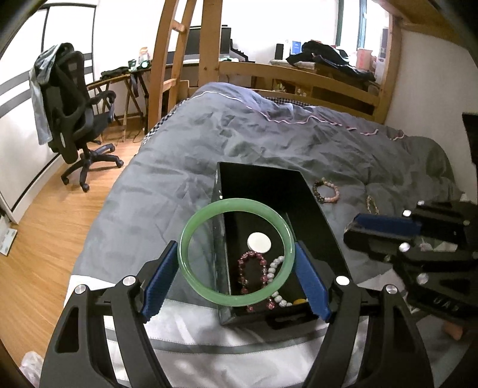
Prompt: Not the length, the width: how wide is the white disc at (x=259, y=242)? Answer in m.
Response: 0.031 metres

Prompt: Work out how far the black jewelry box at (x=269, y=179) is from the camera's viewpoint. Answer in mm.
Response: 245 millimetres

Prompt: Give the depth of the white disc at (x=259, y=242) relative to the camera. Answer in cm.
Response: 22.3 centimetres

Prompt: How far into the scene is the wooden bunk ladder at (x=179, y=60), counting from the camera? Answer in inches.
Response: 25.1 inches

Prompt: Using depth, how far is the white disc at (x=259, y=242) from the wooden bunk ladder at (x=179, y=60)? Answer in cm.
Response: 85.7 centimetres

